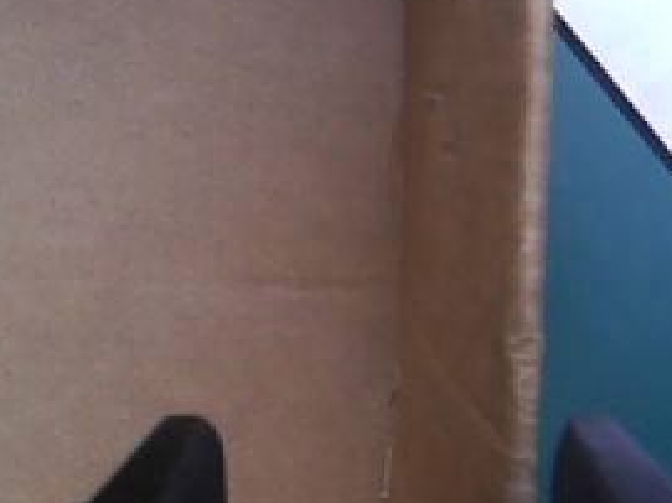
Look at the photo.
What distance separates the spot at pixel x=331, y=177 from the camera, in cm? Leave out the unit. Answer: 23.5
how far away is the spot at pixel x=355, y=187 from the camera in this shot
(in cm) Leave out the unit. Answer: 23.5
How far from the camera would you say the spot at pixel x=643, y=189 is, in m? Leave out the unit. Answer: 0.241
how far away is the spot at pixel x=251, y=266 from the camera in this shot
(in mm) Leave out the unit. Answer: 237
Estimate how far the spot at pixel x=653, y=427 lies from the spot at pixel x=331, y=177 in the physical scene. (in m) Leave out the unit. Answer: 0.082
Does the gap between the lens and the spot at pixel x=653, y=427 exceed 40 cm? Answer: no
